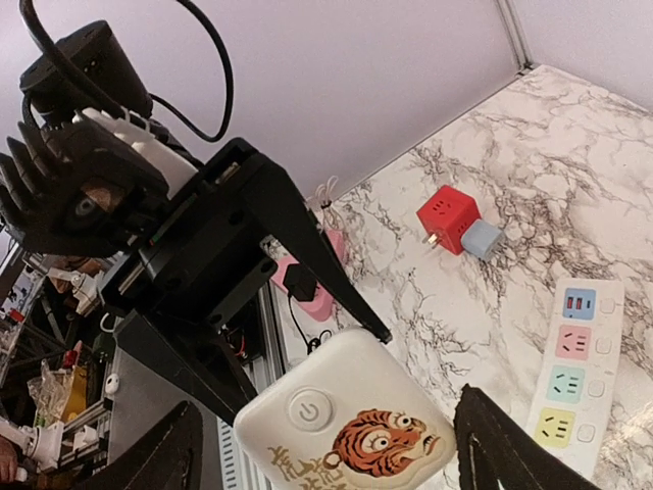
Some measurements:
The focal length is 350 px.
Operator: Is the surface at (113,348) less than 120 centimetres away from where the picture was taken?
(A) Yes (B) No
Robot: (A)
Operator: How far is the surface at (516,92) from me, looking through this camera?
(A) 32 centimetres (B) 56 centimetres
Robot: (B)
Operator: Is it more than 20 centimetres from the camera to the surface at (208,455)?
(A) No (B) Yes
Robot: (B)
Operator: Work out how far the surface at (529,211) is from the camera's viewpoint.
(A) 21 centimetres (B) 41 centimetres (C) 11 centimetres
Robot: (B)
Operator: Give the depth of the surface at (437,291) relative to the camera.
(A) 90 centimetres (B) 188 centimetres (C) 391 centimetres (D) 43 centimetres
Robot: (D)
